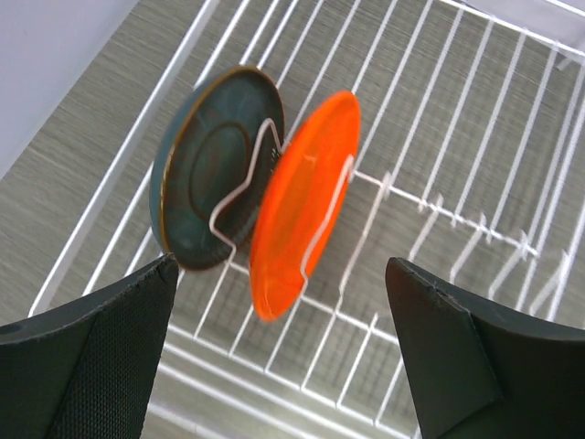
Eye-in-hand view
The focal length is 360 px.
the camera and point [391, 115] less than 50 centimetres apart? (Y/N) Y
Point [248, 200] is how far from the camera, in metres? 0.263
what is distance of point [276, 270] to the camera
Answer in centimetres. 21.8
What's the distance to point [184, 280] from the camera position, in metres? 0.295
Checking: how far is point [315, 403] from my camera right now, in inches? 11.1
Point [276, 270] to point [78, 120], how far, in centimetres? 23.6
